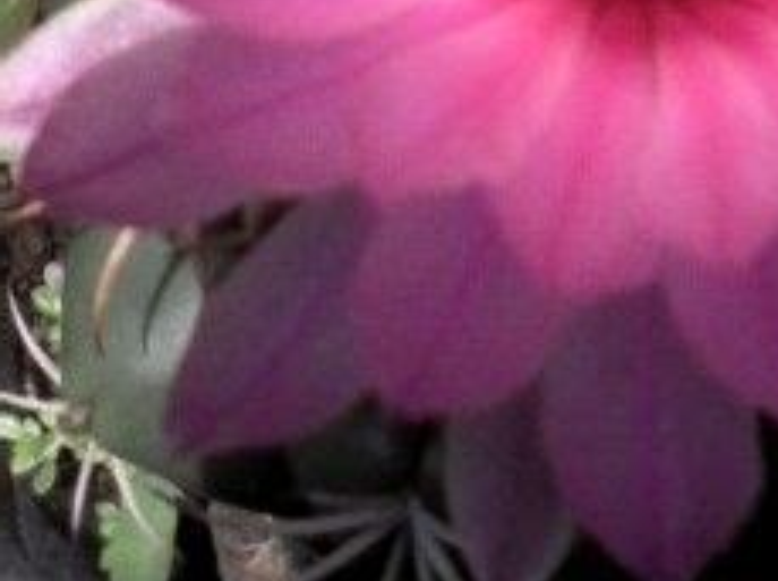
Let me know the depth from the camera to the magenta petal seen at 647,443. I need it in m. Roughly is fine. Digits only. 0.29
